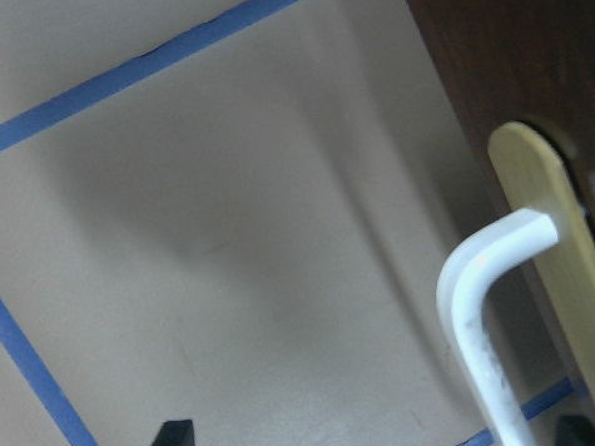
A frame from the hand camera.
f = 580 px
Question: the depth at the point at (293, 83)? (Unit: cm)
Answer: 26.6 cm

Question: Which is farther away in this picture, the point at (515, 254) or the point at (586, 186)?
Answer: the point at (515, 254)

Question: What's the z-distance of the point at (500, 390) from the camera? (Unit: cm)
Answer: 17.1 cm

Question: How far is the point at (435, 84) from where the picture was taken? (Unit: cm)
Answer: 27.5 cm

